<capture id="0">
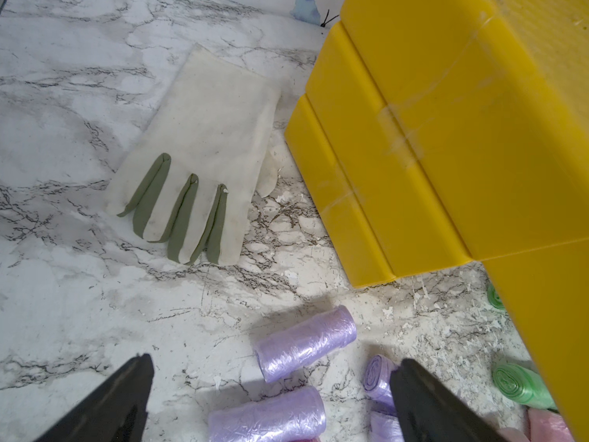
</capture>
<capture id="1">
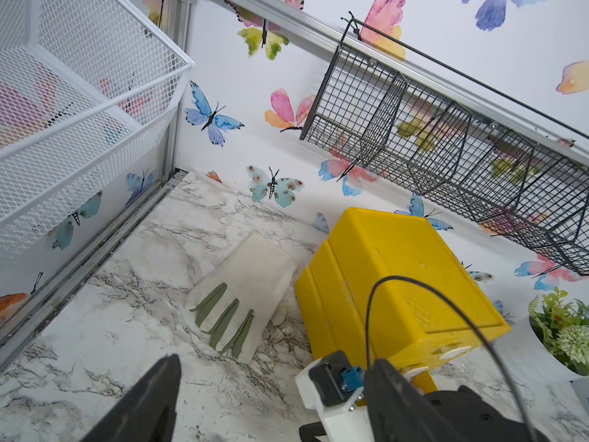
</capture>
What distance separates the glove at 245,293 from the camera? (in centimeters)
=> 50 cm
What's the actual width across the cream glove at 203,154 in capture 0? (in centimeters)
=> 14 cm
